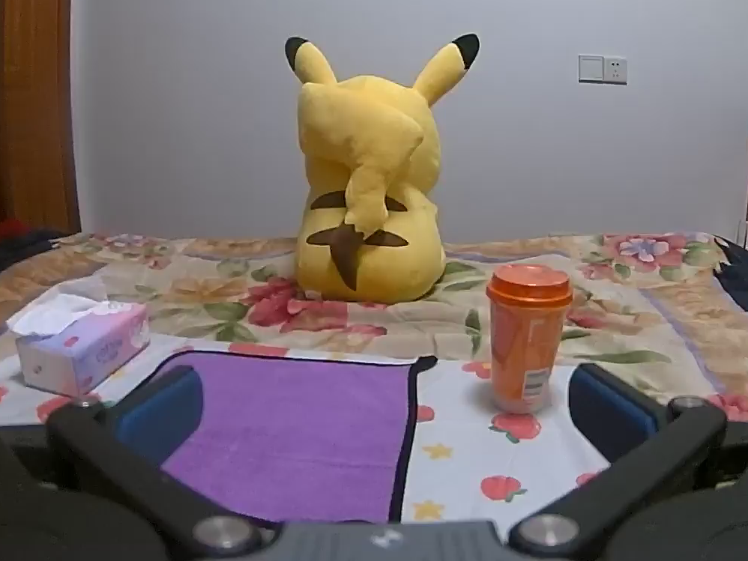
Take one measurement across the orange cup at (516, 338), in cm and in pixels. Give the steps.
Physical size ≈ 6.6 cm
Edges: (491, 338), (560, 338)
Apparent size = 560 - 491 = 69 px
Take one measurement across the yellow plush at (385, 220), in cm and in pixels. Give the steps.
Physical size ≈ 35.9 cm
Edges: (382, 79), (387, 303)
Apparent size = √((387 - 382)² + (303 - 79)²) = 224 px
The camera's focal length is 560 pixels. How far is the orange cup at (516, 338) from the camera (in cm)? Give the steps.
Depth = focal length × physical size / apparent size = 560 × 6.6 / 69 = 53.6 cm
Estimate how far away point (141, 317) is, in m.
0.633
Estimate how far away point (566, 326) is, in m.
0.761
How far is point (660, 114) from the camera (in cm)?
171.7
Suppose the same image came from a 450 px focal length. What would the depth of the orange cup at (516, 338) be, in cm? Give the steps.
Depth = focal length × physical size / apparent size = 450 × 6.6 / 69 = 43.0 cm
